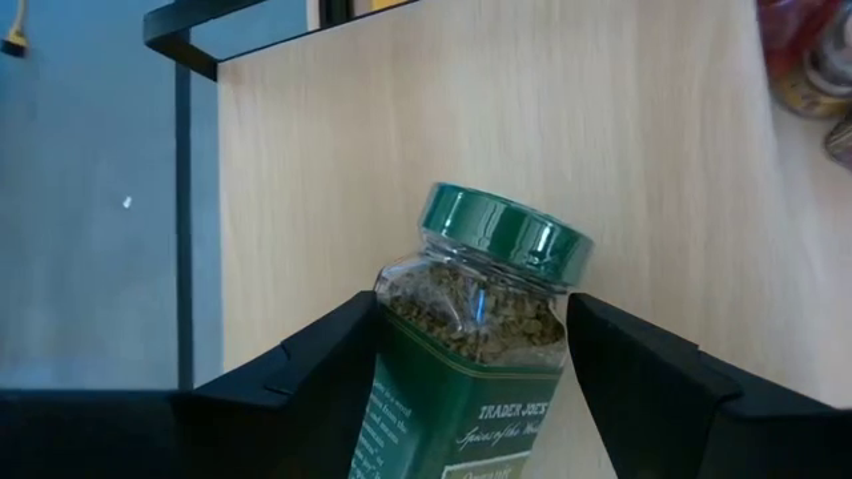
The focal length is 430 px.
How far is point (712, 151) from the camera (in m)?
0.114
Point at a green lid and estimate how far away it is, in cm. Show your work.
Position in the image: (519, 234)
Edges: (495, 258), (518, 204)
Size in the image = sqrt((518 - 495)^2 + (258 - 204)^2) = 59 px
True size ≈ 1.2 cm
Distance = focal length * true size / size in the image = 430 * 1.2 / 59 = 8.7 cm
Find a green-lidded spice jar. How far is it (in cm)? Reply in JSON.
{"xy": [474, 343], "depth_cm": 8.5}
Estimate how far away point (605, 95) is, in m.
0.124
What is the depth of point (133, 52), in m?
1.367
